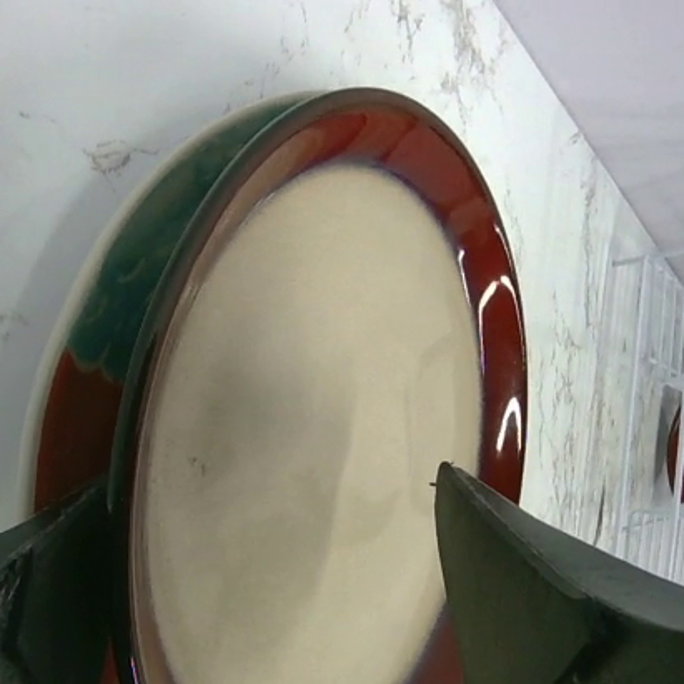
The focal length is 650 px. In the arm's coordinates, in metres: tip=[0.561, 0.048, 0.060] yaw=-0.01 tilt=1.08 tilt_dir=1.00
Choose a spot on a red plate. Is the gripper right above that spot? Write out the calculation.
Red plate: at (381, 128)
Spot straight below the gripper: (204, 471)
Gap right in the picture ≈ 0.046 m
Gap up in the picture ≈ 0.093 m
Picture right, in the arm's axes = (cos(yaw), sin(yaw)) = (cos(-0.01), sin(-0.01)) = (1.000, -0.010)
Picture up, in the arm's axes = (-sin(yaw), cos(yaw)) = (0.010, 1.000)
Move = gap right * picture right + gap up * picture up = 0.046 * (1.000, -0.010) + 0.093 * (0.010, 1.000) = (0.047, 0.093) m
Target = tip + move = (0.561, 0.048) + (0.047, 0.093) = (0.608, 0.141) m
Length of the move = sqrt(0.047^2 + 0.093^2) = 0.104 m
Lined up (within 0.02 m)? 0.104 >= 0.02, so no
